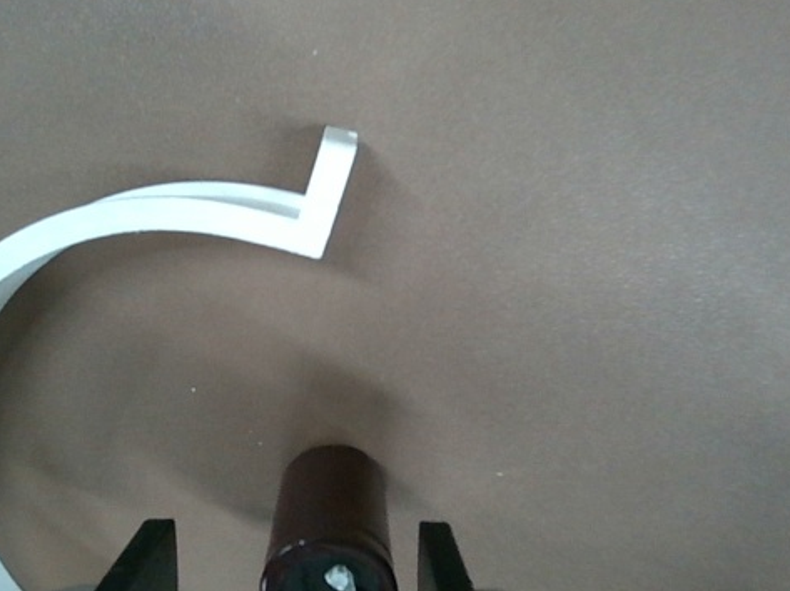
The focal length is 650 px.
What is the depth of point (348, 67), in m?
0.149
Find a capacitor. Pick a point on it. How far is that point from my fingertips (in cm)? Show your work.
Where the fingertips would meet: pixel (295, 575), depth ≈ 16.4 cm
Capacitor: pixel (328, 586), depth ≈ 13.6 cm
Ahead = object depth − fingertip depth = 13.6 − 16.4 = -2.8 cm
Right of the fingertips ≈ 0.9 cm
Down from the fingertips ≈ -0.8 cm
Distance = √(ahead² + right² + down²) = √((-2.8)² + 0.9² + (-0.8)²) = 3.0 cm
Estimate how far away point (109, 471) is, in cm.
18.0
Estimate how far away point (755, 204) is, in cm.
15.4
